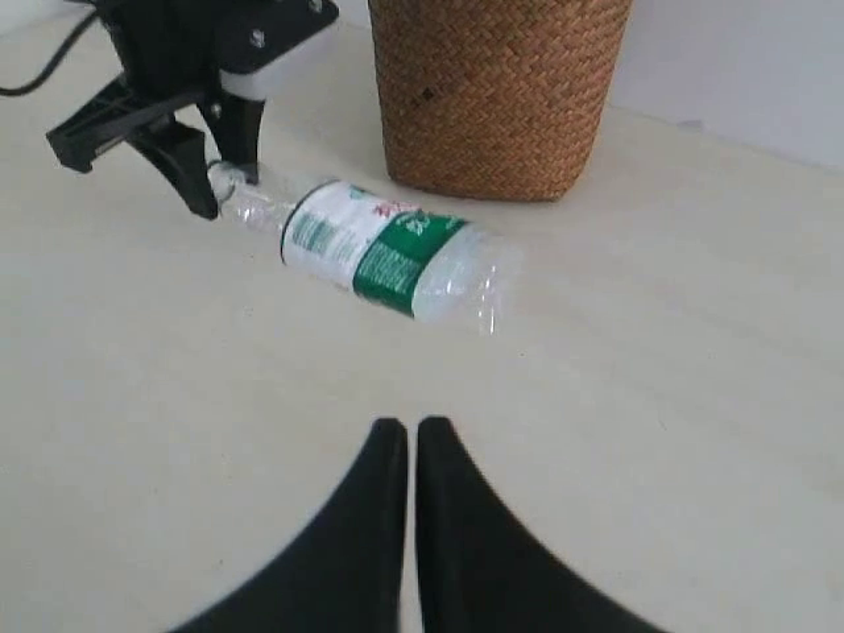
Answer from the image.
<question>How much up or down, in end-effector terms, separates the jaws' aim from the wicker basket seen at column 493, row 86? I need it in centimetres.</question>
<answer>In the tool frame, the up-or-down offset from the tool line to the wicker basket seen at column 493, row 86 is 4.3 cm up.</answer>
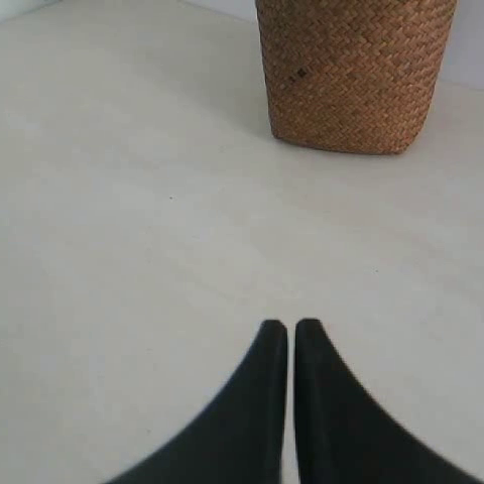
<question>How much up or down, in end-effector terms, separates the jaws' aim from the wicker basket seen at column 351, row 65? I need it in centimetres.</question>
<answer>In the tool frame, the up-or-down offset from the tool line to the wicker basket seen at column 351, row 65 is 4.4 cm up.</answer>
